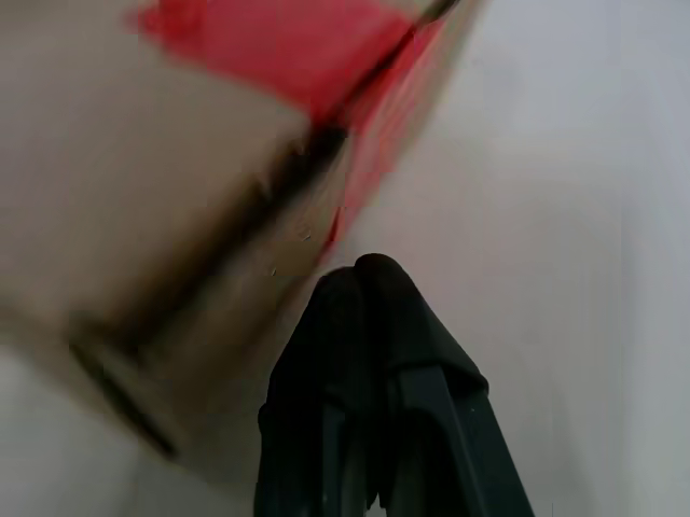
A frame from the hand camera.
What is the range offset of the surface at (x=124, y=478) behind the surface at (x=397, y=326)?
A) 0.020 m B) 0.036 m
Answer: A)
Depth of the surface at (x=632, y=430) from the viewer?
A) 0.115 m B) 0.176 m C) 0.075 m
Answer: A)
Where along the depth axis is the surface at (x=622, y=434), counting from the camera?
A) 0.183 m B) 0.114 m C) 0.071 m D) 0.295 m
Answer: B)
Tell me how far into the scene the surface at (x=624, y=388) sits, measured from the camera.
A) 0.123 m B) 0.063 m
Answer: A)
Does the surface at (x=619, y=396) fall at a range of less than 0.2 m from the camera?
A) No B) Yes
Answer: B)
Where along the depth axis is the surface at (x=622, y=491), counting from the camera?
A) 0.068 m B) 0.105 m
Answer: B)
Determine the distance from the surface at (x=619, y=396) to the surface at (x=622, y=491).
Answer: 0.026 m
